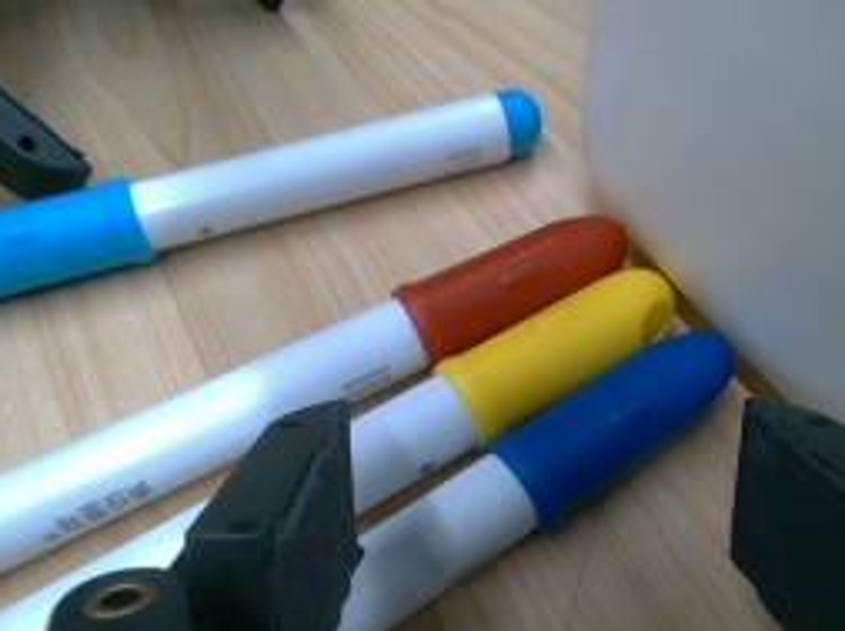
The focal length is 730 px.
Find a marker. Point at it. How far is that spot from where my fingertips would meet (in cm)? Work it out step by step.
Where the fingertips would meet: at (540, 443), depth ≈ 11.2 cm
Marker: at (28, 245), depth ≈ 14.3 cm
Ahead = object depth - fingertip depth = 14.3 - 11.2 = 3.1 cm
Right of the fingertips ≈ -9.9 cm
Down from the fingertips ≈ -3.7 cm
Distance = sqrt(ahead^2 + right^2 + down^2) = sqrt(3.1^2 + (-9.9)^2 + (-3.7)^2) = 11.0 cm
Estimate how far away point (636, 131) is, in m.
0.124
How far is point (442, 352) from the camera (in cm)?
13.3
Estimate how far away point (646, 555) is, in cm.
12.4
